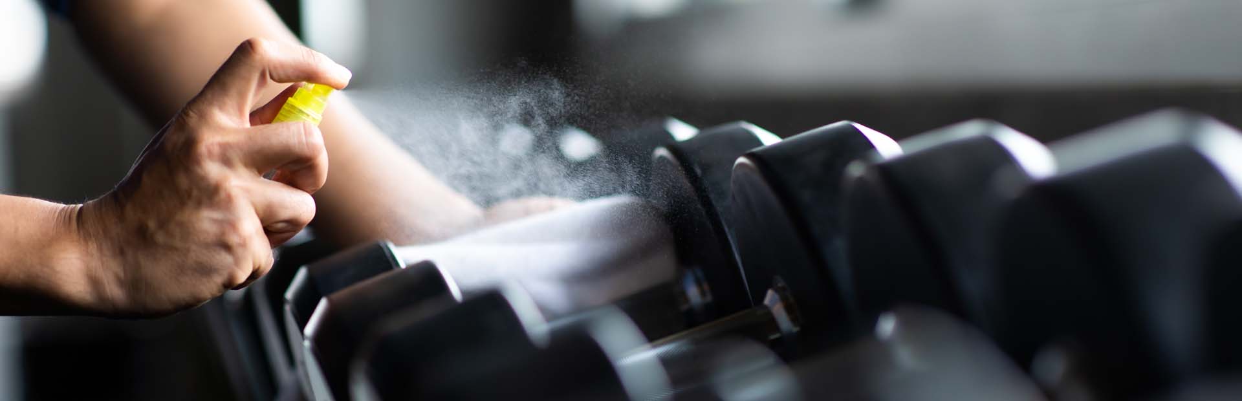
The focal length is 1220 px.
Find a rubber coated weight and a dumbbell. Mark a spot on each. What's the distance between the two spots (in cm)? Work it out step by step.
Rubber coated weight: at (801, 221), depth ≈ 72.5 cm
Dumbbell: at (774, 301), depth ≈ 77.6 cm
Difference across the image ≈ 5.2 cm
Depth difference = 77.6 - 72.5 = 5.1 cm
Distance = sqrt(difference across the image^2 + depth difference^2) = sqrt(5.2^2 + 5.1^2) = 7.3 cm
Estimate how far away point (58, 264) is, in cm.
97.3
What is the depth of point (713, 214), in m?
0.83
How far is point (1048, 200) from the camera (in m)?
0.58
